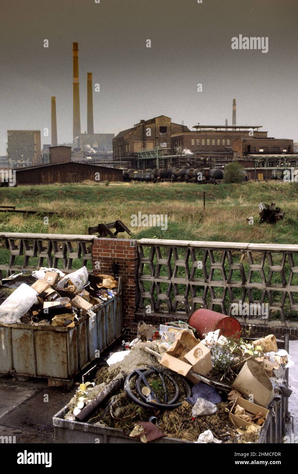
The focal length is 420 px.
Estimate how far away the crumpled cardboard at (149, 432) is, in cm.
389.1
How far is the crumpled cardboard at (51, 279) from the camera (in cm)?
659.4
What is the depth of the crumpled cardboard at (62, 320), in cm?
573.0
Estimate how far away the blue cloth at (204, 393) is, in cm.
451.2
